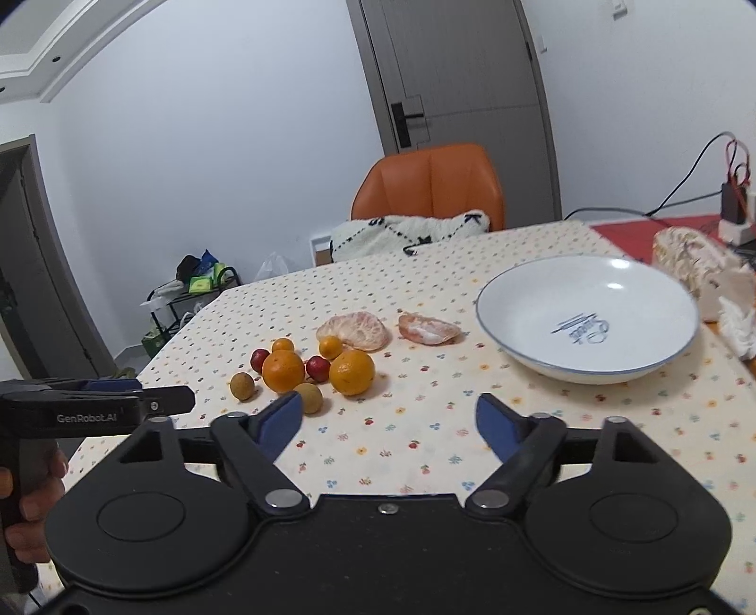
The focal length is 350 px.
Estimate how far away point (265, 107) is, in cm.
154.2
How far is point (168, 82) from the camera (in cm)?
143.5
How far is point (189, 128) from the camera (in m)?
1.577
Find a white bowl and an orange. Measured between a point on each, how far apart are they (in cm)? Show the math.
White bowl: pixel (579, 319), depth ≈ 30.5 cm
Orange: pixel (353, 370), depth ≈ 28.4 cm
Difference in the image plane ≈ 21.5 cm
Depth difference = 30.5 - 28.4 = 2.1 cm
Distance = sqrt(difference in the image plane^2 + depth difference^2) = sqrt(21.5^2 + 2.1^2) = 21.6 cm
